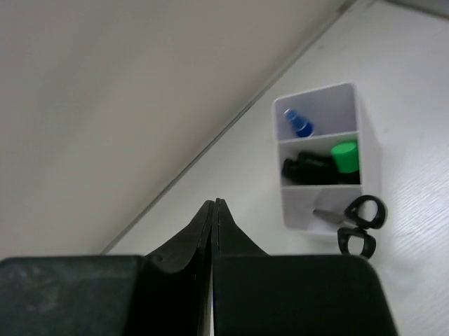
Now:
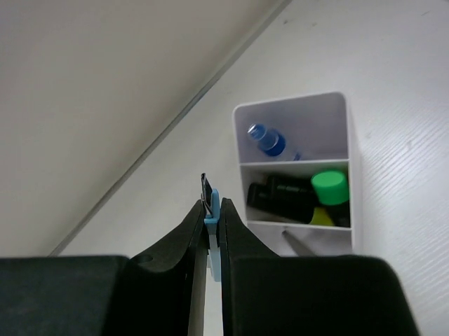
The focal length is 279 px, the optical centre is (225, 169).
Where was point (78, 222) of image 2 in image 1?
[140, 212]
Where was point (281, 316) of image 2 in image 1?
on the gripper
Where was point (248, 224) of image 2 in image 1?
[281, 190]
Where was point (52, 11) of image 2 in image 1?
[149, 41]
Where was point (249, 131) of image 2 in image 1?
[284, 114]
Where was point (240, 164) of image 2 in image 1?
[278, 142]
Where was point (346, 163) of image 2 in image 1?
[356, 134]
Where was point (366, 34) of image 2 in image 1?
[386, 53]
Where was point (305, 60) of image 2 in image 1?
[335, 76]
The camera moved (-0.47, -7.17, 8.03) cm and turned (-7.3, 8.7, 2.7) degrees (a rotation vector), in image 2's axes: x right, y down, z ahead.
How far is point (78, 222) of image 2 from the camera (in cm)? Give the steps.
Same point in image 1: (140, 212)
Lens distortion: small
Without the rotation = (140, 212) rotated by (7.3, -8.7, -2.7) degrees = (94, 183)
Parallax in y = 183 − 222 = -39 px
Pixels from centre = 183 − 169 = 14 px
Depth = (focal length × move down − pixels from centre × move ahead) ÷ parallax = (279 × (-7.17) − 14 × 8.03) ÷ (-39) = (-2000.43 − 112.42) ÷ (-39) = -2112.85 ÷ (-39) = 54.2 cm
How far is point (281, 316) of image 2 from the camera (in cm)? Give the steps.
Same point in image 1: it moves with the camera, so can't triangulate
Depth by eye ≈ 2.9 cm
